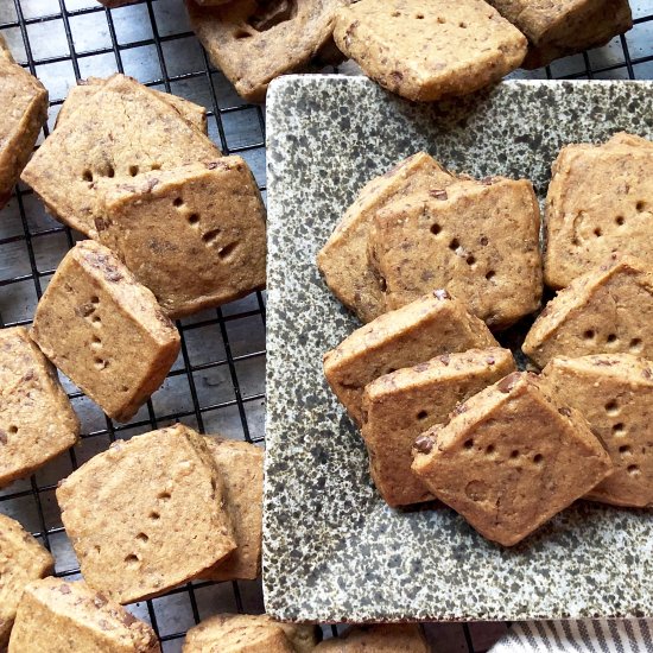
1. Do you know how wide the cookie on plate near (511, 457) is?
48 mm
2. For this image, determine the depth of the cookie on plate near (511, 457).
516 mm
